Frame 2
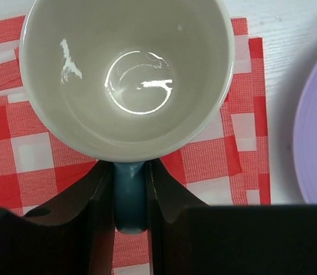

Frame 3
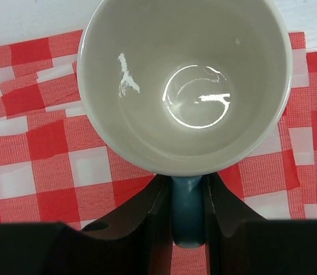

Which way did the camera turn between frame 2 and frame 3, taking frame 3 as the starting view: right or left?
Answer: Right
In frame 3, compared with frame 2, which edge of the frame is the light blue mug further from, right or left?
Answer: Left
